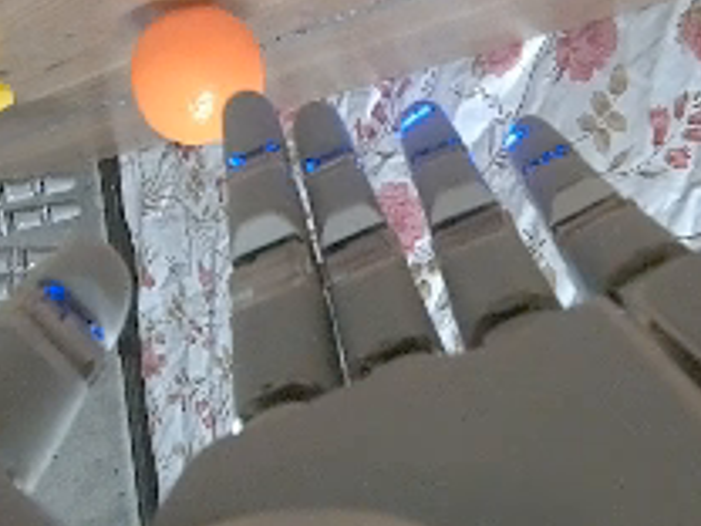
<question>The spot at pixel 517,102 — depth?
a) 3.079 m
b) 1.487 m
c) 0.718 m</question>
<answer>c</answer>
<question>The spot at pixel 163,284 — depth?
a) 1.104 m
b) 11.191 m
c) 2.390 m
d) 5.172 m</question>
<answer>a</answer>
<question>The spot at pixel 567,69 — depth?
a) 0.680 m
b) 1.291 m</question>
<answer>a</answer>
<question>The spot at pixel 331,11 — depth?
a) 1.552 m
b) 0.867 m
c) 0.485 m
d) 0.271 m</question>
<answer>c</answer>
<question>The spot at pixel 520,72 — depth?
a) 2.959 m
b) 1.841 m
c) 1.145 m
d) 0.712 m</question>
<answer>d</answer>
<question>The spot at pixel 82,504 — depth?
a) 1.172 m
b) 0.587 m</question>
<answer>a</answer>
